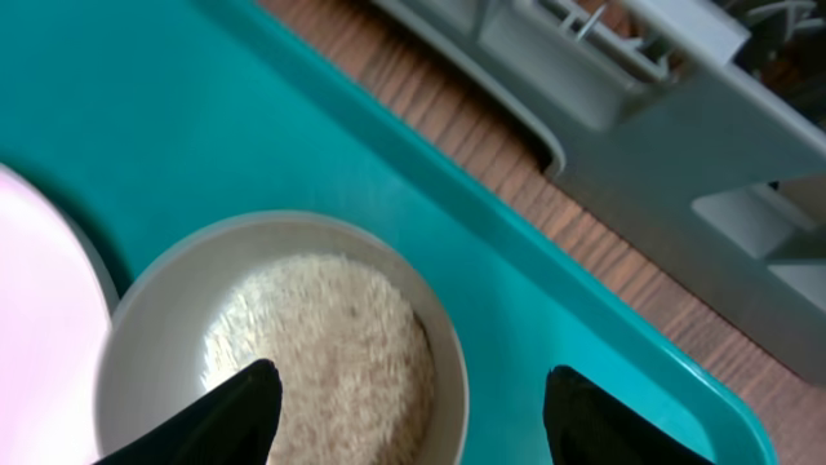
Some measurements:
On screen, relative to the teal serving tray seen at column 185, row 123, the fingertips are lower.
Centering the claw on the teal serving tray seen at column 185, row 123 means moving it 4.0 inches to the left and 1.4 inches up.
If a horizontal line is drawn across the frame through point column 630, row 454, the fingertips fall above it.
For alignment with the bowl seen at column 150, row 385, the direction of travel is left.
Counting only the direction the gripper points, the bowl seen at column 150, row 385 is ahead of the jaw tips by 1.5 inches.
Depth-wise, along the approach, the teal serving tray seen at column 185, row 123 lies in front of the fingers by 4.6 inches.
